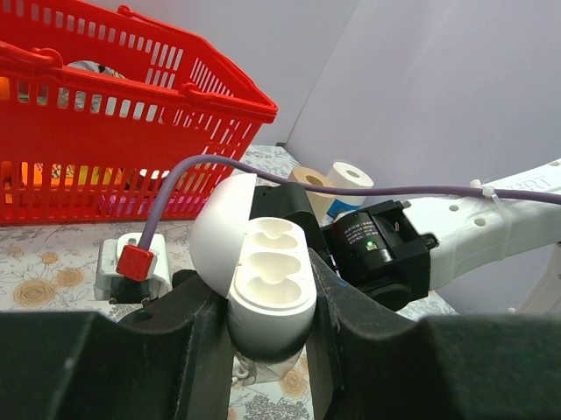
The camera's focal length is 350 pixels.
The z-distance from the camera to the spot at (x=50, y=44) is twenty-two inches.
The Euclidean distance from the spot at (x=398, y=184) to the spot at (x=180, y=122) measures twenty-four inches.
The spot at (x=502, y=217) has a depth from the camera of ten inches.
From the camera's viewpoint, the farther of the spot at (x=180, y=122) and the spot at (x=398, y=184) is the spot at (x=398, y=184).
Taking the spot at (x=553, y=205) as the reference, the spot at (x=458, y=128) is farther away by twenty inches.
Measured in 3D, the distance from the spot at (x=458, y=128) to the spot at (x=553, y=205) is twenty-three inches.
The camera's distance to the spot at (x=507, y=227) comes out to ten inches.
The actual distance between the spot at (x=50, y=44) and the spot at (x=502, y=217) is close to twenty-six inches.
